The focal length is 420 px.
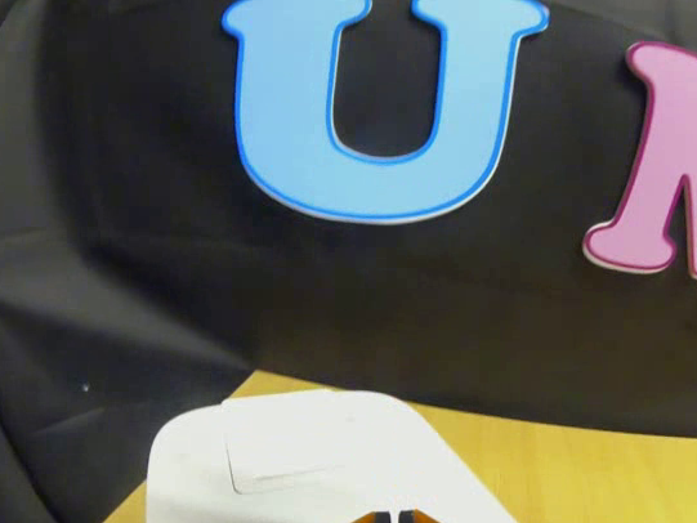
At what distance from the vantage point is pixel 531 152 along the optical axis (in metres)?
0.377

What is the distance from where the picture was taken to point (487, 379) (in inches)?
20.96

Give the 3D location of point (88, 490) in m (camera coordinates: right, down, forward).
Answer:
(-0.538, 0.469, 0.575)

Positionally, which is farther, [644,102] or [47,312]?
[47,312]

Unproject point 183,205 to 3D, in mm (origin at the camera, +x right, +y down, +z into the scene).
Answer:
(-212, -88, 502)

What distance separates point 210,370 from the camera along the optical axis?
2.189ft

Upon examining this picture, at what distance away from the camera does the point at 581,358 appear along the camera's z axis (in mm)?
475

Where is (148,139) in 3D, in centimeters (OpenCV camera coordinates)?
(-25.7, -18.6, 46.9)

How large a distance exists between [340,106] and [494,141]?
0.159 m

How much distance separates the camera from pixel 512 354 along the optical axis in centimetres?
50.1

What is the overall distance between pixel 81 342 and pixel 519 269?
68.7cm

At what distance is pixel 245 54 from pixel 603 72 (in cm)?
36.7

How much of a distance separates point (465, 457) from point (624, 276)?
35.7 cm

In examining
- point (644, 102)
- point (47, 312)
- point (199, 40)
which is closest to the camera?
point (644, 102)

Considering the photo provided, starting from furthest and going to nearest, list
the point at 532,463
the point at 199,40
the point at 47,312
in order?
the point at 47,312 → the point at 532,463 → the point at 199,40

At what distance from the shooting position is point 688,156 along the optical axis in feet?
1.036

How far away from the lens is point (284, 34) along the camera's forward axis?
37.6 centimetres

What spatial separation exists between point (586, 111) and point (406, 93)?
7.13 inches

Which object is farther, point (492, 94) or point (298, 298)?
point (298, 298)

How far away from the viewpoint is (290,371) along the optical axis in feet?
2.037

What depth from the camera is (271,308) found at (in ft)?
1.832

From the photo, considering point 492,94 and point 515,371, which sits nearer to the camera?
point 492,94

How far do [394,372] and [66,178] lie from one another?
0.610 meters
